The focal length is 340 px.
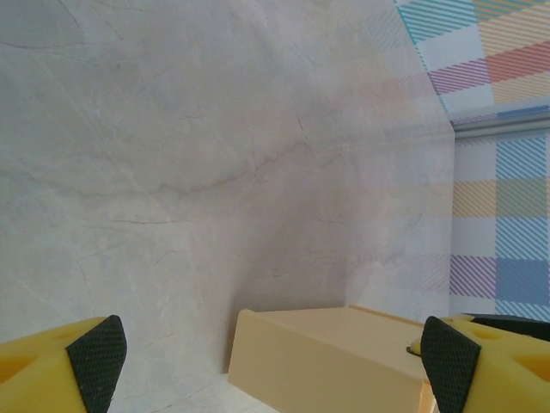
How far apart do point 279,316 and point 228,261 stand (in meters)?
0.04

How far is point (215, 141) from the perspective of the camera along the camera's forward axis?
0.19 m

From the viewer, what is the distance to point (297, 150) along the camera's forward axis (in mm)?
257

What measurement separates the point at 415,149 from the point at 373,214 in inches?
7.71

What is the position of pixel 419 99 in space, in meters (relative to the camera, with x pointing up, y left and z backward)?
(0.172, -0.238, -0.533)

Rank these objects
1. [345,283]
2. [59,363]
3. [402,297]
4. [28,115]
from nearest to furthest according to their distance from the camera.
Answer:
[59,363] < [28,115] < [345,283] < [402,297]

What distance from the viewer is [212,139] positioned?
0.624 ft

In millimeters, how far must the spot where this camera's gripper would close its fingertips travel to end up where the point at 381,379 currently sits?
78

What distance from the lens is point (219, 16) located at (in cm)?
19.5

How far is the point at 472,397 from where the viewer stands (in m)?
0.07

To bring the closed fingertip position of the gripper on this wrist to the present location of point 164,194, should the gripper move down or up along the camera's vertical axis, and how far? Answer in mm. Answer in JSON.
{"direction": "up", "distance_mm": 41}

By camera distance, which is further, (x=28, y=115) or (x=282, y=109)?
(x=282, y=109)

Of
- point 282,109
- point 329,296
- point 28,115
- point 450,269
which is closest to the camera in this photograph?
point 28,115

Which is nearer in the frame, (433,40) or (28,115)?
(28,115)

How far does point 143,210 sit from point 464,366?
13.5 centimetres

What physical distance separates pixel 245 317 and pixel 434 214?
51.2 cm

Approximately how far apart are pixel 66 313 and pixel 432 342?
0.13m

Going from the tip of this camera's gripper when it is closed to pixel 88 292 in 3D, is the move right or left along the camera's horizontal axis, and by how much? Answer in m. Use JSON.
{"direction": "left", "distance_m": 0.075}

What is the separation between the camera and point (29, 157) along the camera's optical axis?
0.397ft

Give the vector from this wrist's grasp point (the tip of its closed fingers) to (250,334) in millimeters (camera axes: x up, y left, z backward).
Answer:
(-34, 12, -92)

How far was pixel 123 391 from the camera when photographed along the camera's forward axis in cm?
14.7

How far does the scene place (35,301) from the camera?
0.12 meters

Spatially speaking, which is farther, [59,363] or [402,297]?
[402,297]

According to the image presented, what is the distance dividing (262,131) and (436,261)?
0.52 meters

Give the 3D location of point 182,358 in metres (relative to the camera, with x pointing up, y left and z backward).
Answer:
(-0.077, 0.045, -0.172)

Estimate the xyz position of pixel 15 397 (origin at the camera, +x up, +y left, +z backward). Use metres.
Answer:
(-0.032, 0.042, -0.056)

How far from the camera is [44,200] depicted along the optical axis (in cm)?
12.4
